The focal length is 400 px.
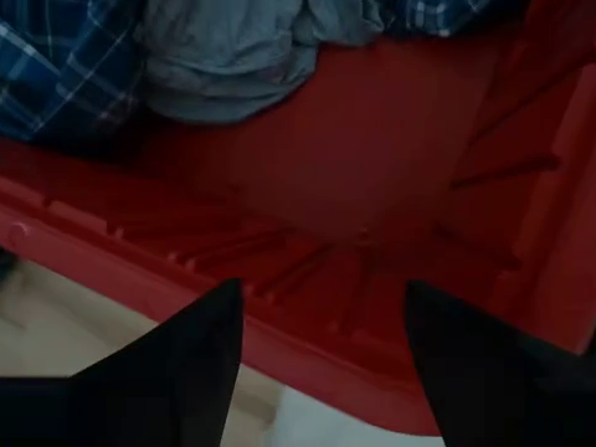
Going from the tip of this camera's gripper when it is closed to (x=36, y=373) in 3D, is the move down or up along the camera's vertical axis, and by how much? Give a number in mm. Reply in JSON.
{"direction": "down", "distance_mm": 150}

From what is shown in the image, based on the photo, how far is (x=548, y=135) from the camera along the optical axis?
0.128 m

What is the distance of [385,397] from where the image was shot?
0.398ft

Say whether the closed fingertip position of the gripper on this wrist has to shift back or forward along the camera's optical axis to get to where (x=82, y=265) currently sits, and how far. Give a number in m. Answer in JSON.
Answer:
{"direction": "forward", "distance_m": 0.037}

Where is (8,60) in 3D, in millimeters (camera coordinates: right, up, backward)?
(-195, 110, -262)

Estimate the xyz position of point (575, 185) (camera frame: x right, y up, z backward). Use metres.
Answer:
(0.077, 0.011, -0.114)

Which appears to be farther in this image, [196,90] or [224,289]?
[196,90]

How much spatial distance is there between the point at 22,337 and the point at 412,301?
0.497 metres

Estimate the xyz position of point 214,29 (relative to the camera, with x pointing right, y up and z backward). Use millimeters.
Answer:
(-61, 141, -289)

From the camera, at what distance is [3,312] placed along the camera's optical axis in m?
0.448

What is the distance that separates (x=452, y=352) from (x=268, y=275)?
0.323ft

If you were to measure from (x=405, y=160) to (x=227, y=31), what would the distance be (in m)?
0.167

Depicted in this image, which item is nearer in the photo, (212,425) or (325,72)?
(212,425)

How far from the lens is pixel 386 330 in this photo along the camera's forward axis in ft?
0.481

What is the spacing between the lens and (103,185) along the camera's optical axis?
23.0cm

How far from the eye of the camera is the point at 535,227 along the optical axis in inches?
4.76

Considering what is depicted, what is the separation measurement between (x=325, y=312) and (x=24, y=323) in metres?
0.442

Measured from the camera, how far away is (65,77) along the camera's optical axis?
0.246 m

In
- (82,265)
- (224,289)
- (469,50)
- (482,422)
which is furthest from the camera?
(469,50)

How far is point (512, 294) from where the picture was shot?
0.120 meters

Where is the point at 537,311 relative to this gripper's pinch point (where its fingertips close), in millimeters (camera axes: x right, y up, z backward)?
(60, -5, -5)

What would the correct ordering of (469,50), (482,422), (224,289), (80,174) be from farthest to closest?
(469,50)
(80,174)
(224,289)
(482,422)

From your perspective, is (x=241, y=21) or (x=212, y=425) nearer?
(x=212, y=425)

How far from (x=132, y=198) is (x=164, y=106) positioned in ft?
0.469

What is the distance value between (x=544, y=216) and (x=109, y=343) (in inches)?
16.83

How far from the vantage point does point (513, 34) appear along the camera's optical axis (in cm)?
29.6

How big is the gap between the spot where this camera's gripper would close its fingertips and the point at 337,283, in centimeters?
8.5
